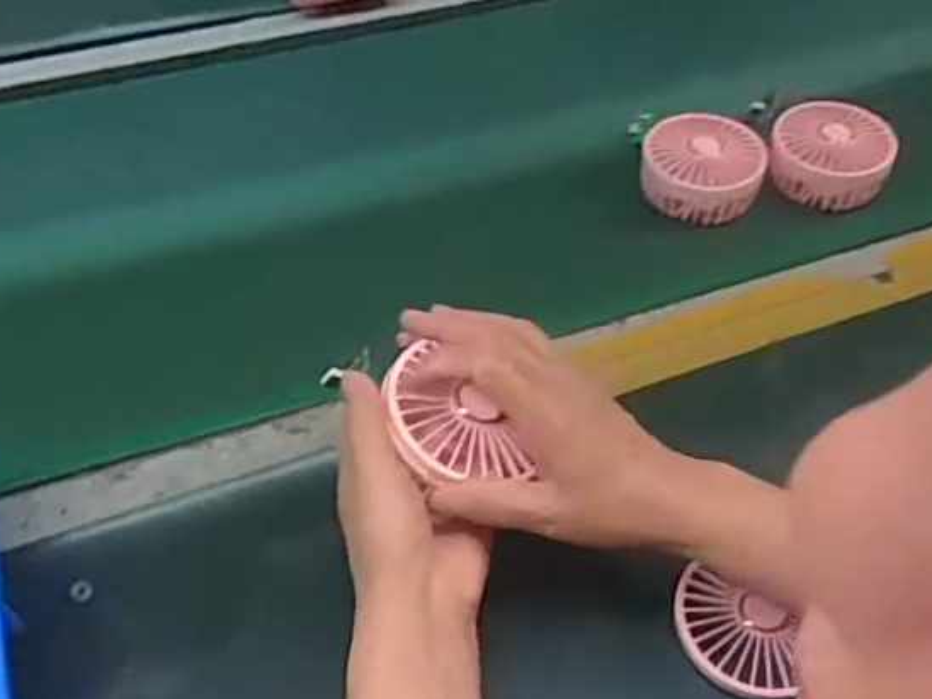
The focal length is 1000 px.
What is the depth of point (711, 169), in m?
0.709
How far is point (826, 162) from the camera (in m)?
0.728
